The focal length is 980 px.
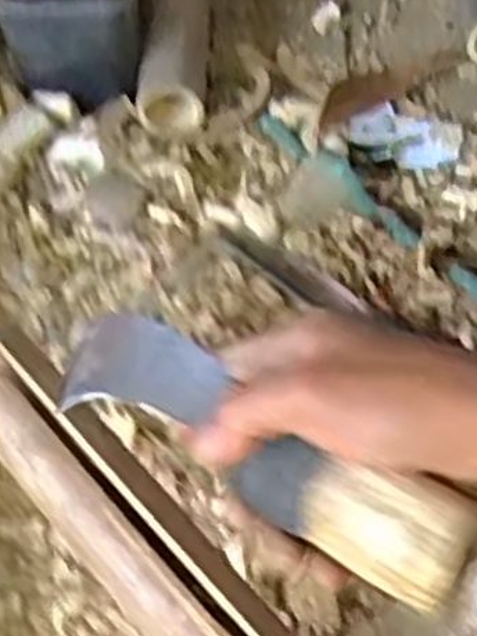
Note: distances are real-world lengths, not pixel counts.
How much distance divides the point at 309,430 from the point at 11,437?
230mm

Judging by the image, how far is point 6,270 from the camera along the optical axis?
2.441 ft

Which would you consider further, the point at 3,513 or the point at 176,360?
the point at 3,513

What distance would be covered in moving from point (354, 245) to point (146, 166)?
176mm

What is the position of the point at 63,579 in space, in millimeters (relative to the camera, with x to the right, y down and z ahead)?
(-105, 158, 605)

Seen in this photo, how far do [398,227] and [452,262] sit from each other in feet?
0.182

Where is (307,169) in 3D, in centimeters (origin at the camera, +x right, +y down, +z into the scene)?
(5.5, -11.8, 77.7)

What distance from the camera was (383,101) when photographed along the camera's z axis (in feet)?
2.642

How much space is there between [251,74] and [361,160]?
135mm

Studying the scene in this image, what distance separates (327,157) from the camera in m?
0.764

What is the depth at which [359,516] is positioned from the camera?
1.166 feet

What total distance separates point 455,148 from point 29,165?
1.103 ft

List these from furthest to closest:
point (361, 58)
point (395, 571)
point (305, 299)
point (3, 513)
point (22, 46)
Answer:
point (361, 58), point (22, 46), point (305, 299), point (3, 513), point (395, 571)

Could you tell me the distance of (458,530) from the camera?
0.334m

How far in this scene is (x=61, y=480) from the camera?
0.523 meters

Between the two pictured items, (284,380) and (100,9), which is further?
(100,9)

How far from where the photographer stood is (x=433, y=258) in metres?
0.704

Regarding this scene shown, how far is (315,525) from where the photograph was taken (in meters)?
0.371

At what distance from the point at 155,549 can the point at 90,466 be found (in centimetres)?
5.8

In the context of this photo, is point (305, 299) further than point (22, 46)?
No

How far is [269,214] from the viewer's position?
73.7cm

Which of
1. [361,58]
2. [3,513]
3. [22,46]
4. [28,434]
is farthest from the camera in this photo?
[361,58]

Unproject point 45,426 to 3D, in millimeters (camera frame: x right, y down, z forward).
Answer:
(-103, 58, 534)
